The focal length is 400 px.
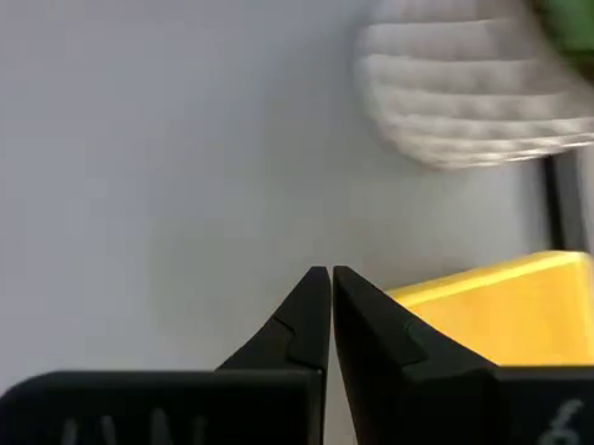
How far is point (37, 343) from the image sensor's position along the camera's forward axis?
209 mm

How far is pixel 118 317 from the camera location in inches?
8.56

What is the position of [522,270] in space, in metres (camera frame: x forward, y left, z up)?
(0.201, -0.113, -0.024)

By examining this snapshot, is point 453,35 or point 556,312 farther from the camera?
point 556,312

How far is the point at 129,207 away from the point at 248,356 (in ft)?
0.589

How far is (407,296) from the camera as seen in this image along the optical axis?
18.9cm

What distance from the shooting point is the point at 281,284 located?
9.28 inches

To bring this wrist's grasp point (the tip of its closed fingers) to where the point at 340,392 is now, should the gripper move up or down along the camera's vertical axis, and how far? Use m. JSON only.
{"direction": "down", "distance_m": 0.084}

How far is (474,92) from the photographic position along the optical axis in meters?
0.143

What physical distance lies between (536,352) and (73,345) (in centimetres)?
25.7

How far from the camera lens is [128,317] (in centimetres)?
21.8

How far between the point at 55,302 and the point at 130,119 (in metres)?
0.105

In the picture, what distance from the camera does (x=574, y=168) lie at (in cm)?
27.8

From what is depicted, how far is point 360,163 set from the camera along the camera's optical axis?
0.808 feet

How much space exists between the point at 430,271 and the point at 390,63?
0.133 metres

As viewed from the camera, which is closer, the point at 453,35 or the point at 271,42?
the point at 453,35

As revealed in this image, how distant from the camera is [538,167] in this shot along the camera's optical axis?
27.3 centimetres

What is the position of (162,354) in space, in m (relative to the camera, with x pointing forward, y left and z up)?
(0.222, 0.074, -0.072)

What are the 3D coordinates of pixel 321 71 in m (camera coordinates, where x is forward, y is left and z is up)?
(0.241, -0.014, 0.091)

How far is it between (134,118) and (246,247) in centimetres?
9.4

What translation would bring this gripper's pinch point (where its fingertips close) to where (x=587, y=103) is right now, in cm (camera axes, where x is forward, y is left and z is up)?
(2.1, -8.4, 5.7)

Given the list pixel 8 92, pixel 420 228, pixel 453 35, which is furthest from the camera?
pixel 420 228

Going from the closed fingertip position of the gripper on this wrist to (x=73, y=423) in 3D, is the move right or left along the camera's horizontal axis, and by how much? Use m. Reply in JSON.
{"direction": "left", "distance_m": 0.031}

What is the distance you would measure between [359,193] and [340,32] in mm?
98

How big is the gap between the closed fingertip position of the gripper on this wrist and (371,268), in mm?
143

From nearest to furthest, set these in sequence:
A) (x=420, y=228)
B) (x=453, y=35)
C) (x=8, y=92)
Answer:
(x=453, y=35), (x=8, y=92), (x=420, y=228)

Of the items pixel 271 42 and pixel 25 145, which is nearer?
pixel 25 145
